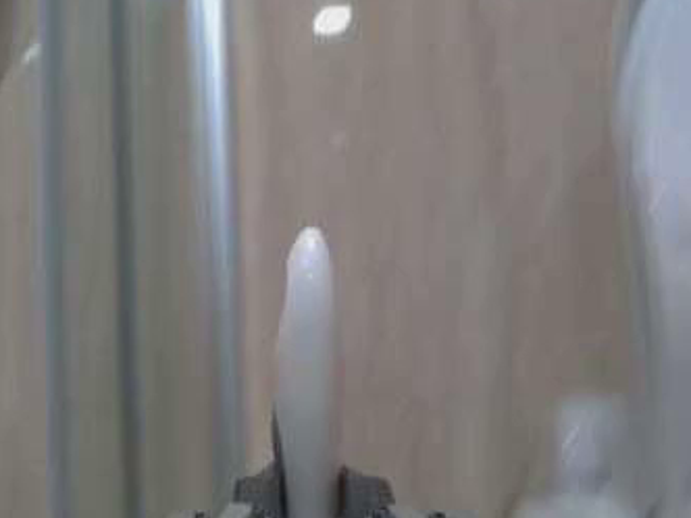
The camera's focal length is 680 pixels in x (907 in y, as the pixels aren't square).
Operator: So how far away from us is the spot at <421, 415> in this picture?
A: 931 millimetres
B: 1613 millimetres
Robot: A: 931 millimetres
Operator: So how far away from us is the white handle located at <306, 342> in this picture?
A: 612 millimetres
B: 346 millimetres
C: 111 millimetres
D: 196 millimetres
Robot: D: 196 millimetres
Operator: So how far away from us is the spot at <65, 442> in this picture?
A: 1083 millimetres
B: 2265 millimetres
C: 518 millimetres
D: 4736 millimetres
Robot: C: 518 millimetres
